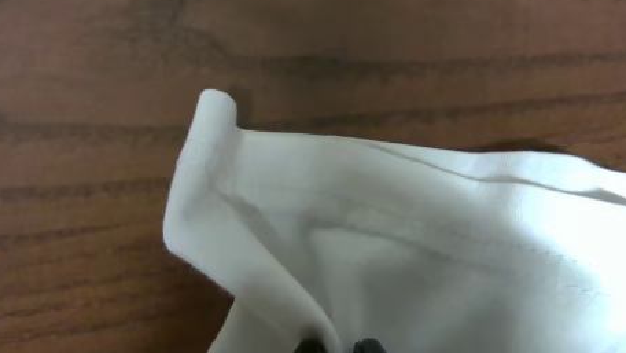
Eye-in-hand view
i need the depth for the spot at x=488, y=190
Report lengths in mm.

105

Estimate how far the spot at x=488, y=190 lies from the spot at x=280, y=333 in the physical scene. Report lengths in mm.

60

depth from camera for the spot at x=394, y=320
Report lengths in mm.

101

